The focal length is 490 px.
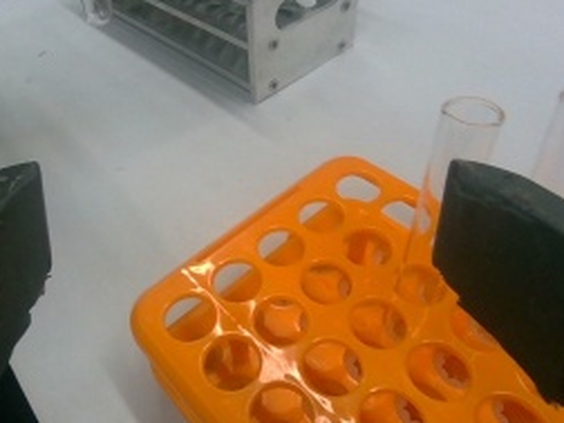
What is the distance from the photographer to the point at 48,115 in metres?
0.332

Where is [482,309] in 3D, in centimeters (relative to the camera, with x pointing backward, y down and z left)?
(-9.3, 1.7, -3.5)

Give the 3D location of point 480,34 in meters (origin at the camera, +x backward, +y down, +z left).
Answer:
(-0.384, -0.133, -0.146)

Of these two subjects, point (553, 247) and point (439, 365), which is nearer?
point (553, 247)

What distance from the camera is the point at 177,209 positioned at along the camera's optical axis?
0.880 ft

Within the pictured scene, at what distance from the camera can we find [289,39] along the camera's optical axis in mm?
322

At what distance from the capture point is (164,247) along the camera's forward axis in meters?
0.250

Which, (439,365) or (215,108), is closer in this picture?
(439,365)

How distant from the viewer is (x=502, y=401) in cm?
15.4

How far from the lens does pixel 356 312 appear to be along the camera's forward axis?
0.173 m

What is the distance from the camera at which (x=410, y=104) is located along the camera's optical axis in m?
0.328

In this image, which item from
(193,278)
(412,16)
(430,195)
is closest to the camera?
(430,195)

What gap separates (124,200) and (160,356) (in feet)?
0.450

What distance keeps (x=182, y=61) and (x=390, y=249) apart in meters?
0.255

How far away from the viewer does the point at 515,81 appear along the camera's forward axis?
0.342 m

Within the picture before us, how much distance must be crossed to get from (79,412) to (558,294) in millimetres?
183
